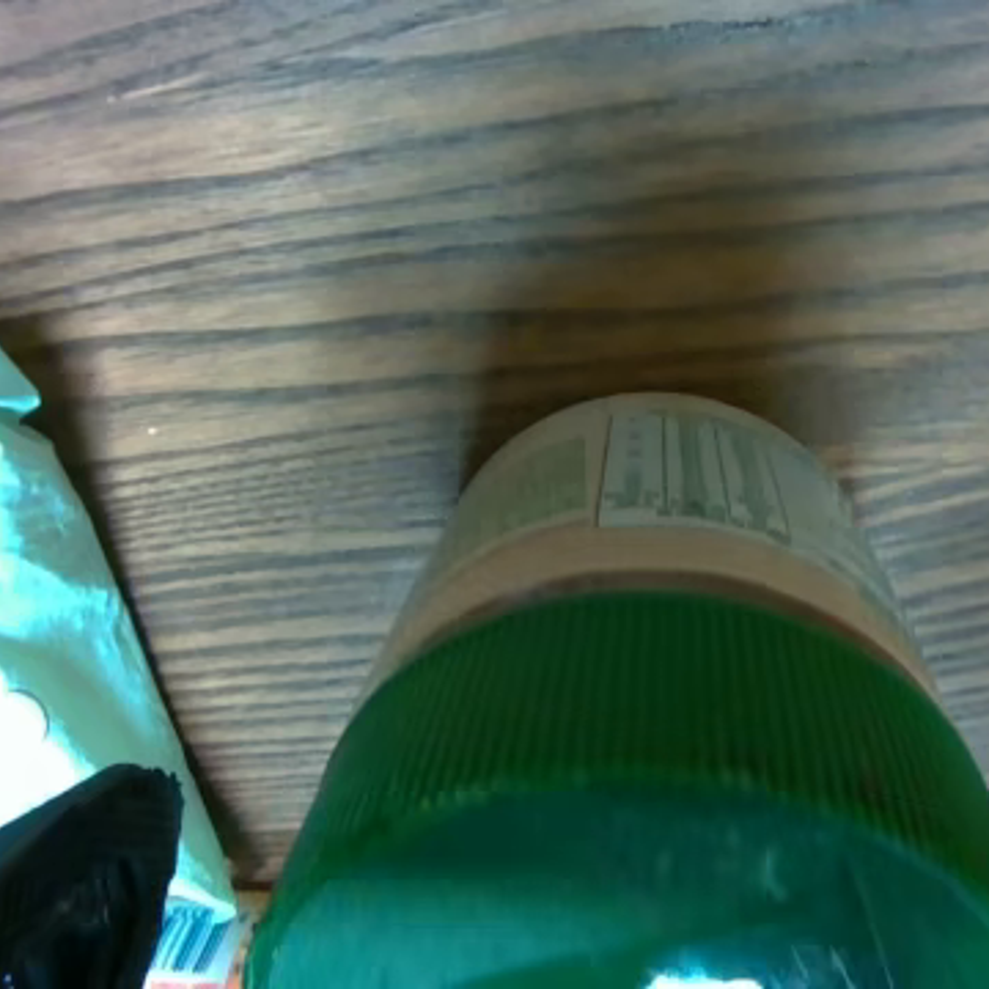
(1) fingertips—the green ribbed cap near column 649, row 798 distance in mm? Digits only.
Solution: 40
